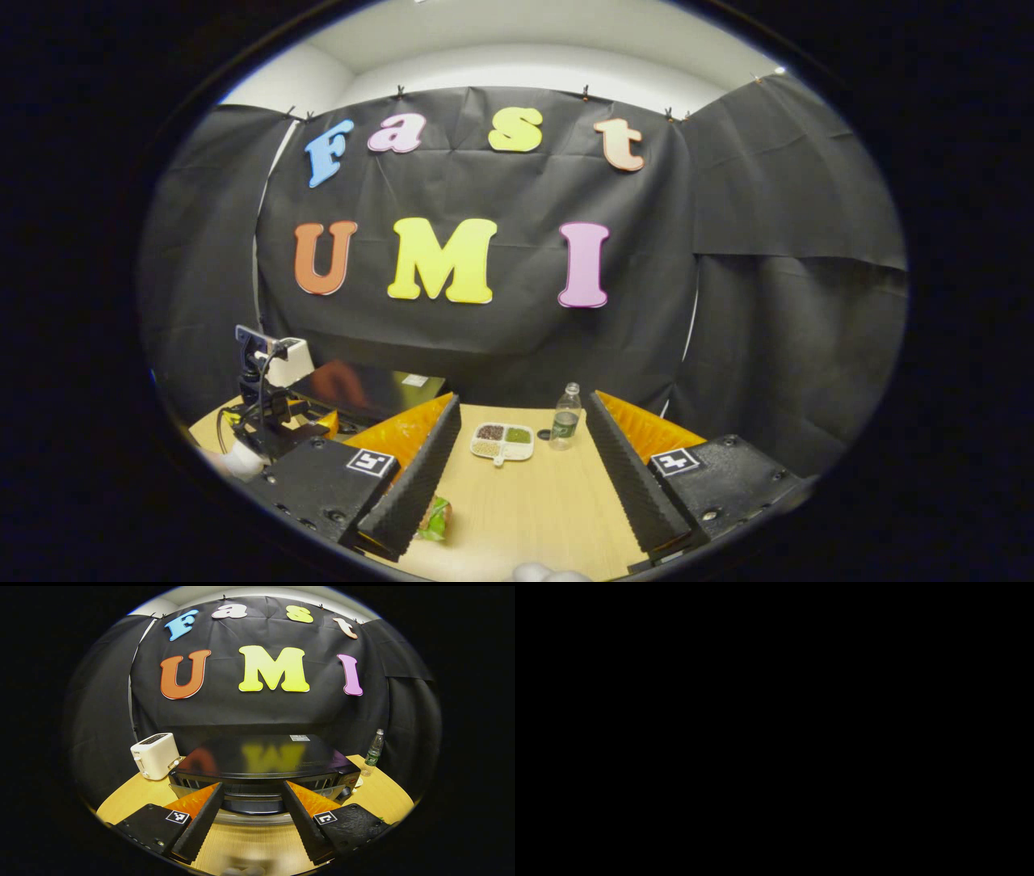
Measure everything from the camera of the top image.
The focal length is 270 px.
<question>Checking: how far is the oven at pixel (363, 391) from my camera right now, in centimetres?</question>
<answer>The oven at pixel (363, 391) sits about 44.2 cm away.</answer>
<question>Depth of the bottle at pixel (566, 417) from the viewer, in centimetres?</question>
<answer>I'd say 52.5 cm.</answer>
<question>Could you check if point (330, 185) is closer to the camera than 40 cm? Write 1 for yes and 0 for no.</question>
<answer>0</answer>
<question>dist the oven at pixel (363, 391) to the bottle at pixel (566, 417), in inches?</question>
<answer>Somewhere around 17.9 in.</answer>
